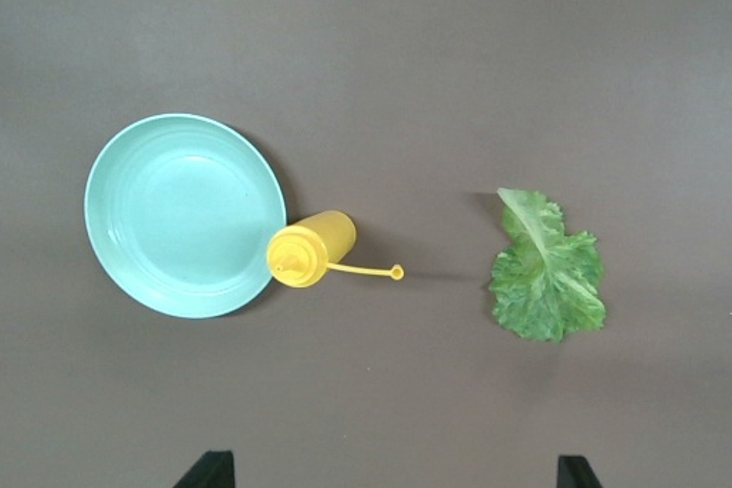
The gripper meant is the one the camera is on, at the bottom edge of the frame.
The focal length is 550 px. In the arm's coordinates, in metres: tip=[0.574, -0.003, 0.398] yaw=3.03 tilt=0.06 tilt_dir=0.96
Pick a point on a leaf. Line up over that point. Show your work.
Leaf: pixel (545, 279)
Where the gripper would land: (434, 258)
Offset right in the image ≈ 0.109 m
Offset up in the image ≈ -0.018 m
Image right, in the arm's axes = (cos(yaw), sin(yaw)) = (cos(3.03), sin(3.03)) = (-0.994, 0.111)
Image up, in the arm's axes = (-sin(yaw), cos(yaw)) = (-0.111, -0.994)
Move = offset right * image right + offset up * image up = 0.109 * (-0.994, 0.111) + (-0.018) * (-0.111, -0.994) = (-0.106, 0.030) m
New position = tip + move = (0.574, -0.003) + (-0.106, 0.030) = (0.468, 0.027) m
Distance to move = sqrt((-0.106)^2 + 0.030^2) = 0.110 m
Lined up before the move (within 0.02 m)? 0.110 >= 0.02, so no
